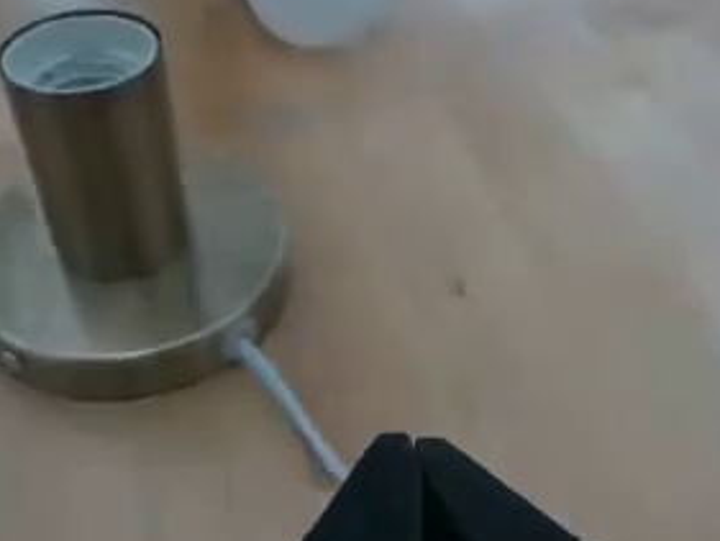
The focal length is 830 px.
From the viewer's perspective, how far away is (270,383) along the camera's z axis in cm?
23.4

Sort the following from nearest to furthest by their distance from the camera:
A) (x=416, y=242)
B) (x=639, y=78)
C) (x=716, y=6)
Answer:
(x=416, y=242), (x=639, y=78), (x=716, y=6)

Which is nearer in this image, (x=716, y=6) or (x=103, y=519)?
(x=103, y=519)

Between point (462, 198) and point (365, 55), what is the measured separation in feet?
0.34

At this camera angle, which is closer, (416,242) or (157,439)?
(157,439)

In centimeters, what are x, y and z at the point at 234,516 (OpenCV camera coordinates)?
(-3.2, 6.3, 20.7)

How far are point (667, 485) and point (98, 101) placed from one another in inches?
6.87

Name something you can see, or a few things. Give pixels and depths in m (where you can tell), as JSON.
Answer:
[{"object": "brass socket", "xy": [114, 216], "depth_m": 0.224}, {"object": "white cord", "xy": [308, 434]}]

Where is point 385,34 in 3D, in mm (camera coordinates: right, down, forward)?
(11, -106, 385)

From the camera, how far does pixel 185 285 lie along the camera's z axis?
0.24 m

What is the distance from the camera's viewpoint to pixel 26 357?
0.729 ft

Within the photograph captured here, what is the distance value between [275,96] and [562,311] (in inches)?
6.08

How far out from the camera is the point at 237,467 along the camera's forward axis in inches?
8.55

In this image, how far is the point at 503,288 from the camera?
0.27 metres

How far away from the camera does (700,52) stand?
37.9 cm

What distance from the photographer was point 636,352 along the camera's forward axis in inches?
9.86

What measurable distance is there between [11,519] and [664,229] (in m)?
0.23

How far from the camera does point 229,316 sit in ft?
0.77
